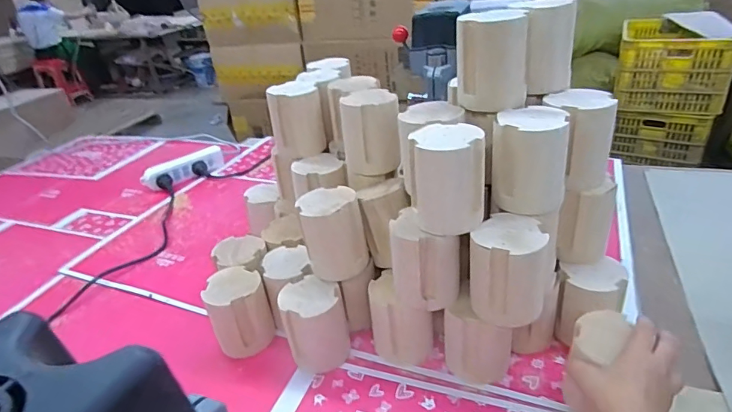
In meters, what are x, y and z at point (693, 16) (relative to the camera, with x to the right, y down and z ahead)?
(1.512, -0.874, 2.114)

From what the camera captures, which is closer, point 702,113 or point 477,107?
point 477,107

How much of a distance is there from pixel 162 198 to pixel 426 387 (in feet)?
2.528

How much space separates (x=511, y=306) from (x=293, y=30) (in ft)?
5.762

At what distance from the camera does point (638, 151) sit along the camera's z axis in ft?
6.857

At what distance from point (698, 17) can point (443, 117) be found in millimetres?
2257

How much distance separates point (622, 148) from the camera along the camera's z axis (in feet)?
7.056

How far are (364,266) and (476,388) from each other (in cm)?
20.1

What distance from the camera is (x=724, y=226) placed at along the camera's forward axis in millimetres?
748

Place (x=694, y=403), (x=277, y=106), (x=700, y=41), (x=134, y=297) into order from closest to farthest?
(x=694, y=403), (x=277, y=106), (x=134, y=297), (x=700, y=41)

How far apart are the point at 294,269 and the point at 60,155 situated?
3.801 ft

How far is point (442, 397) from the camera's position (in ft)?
1.798

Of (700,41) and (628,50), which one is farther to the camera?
(628,50)

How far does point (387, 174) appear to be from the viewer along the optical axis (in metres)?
0.656

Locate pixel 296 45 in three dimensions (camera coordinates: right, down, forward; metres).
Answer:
(-0.302, -0.696, 1.983)

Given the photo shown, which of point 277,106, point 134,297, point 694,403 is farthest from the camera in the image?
point 134,297

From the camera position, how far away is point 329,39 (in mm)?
1941

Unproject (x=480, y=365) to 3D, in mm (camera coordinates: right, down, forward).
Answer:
(136, 190, 545)

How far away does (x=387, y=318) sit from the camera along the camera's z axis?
0.556 metres

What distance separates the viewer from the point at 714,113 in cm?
183.6

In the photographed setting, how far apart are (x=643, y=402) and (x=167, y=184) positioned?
40.34 inches

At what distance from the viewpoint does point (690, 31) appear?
2.089 meters
